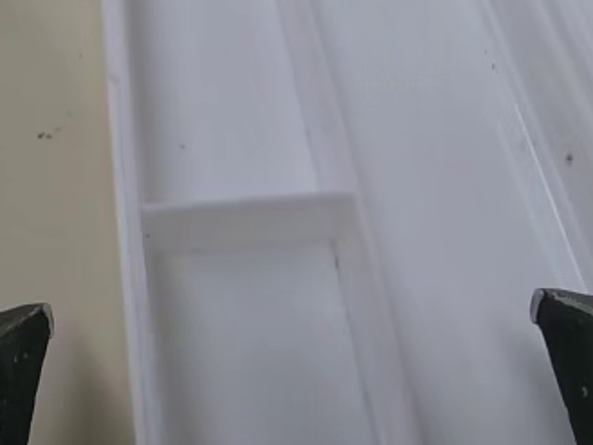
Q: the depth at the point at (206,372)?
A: Approx. 4.7 inches.
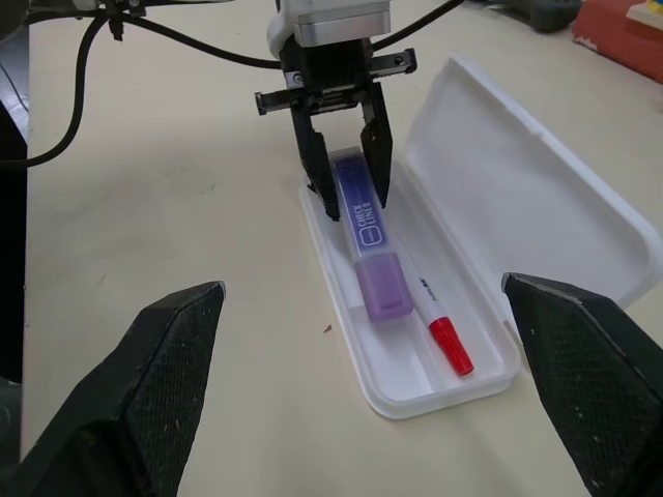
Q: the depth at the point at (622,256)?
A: Approx. 7.0 inches.
